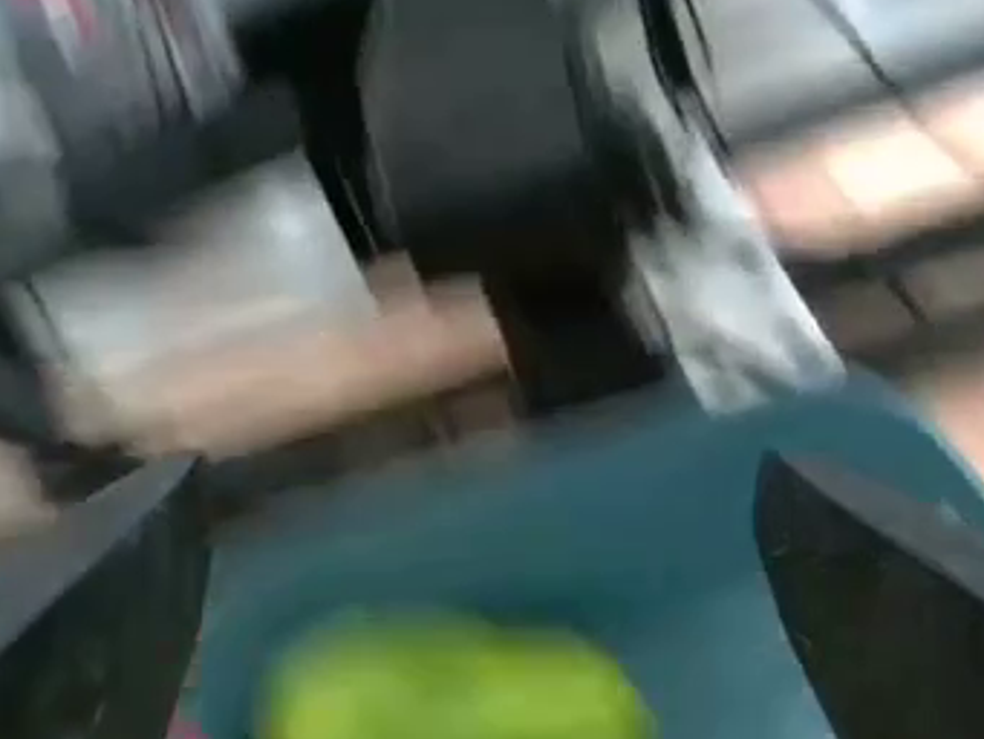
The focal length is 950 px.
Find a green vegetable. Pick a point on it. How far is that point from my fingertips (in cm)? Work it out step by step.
Where the fingertips would meet: pixel (490, 501), depth: about 10.9 cm
Green vegetable: pixel (454, 728), depth: about 22.9 cm
Forward = object depth - fingertip depth = 22.9 - 10.9 = 12.0 cm
Right of the fingertips: about 0.3 cm
Down from the fingertips: about 7.6 cm
Straight-line distance = sqrt(forward^2 + right^2 + down^2) = sqrt(12.0^2 + 0.3^2 + 7.6^2) = 14.2 cm
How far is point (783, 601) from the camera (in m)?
0.10
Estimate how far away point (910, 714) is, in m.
0.08
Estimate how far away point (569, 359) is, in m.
0.33
